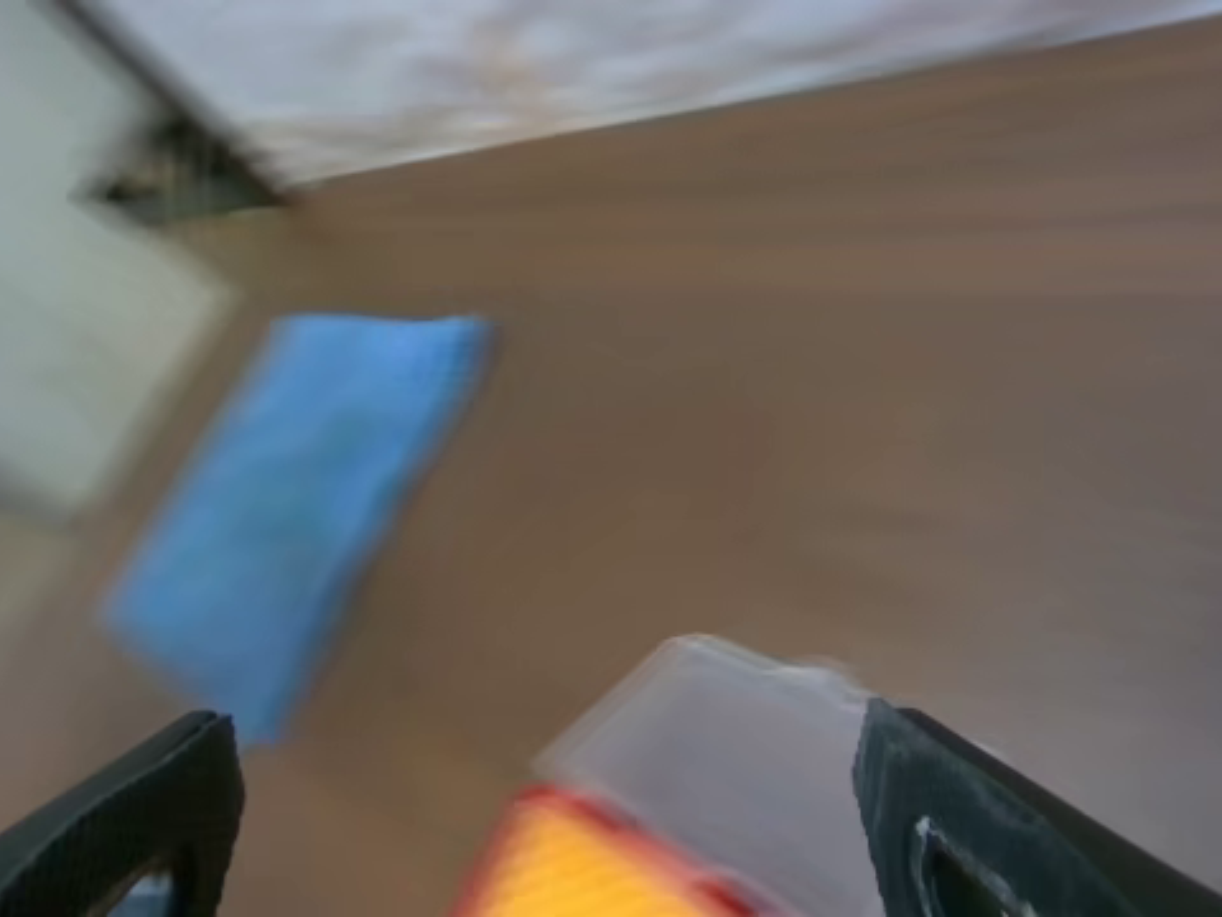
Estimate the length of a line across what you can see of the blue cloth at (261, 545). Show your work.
Physical size ≈ 31.2 cm
Edges: (183, 687), (386, 322)
Apparent size = √((386 − 183)² + (687 − 322)²) = 418 px
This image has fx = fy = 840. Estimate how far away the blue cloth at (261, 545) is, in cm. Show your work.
Distance from the camera = focal length × physical size / apparent size = 840 × 31.2 / 418 = 62.7 cm
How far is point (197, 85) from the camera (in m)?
0.881
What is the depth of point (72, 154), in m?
1.485
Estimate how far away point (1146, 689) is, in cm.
25.5
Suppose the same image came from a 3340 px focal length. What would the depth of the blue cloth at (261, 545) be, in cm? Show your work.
Distance from the camera = focal length × physical size / apparent size = 3340 × 31.2 / 418 = 249.3 cm
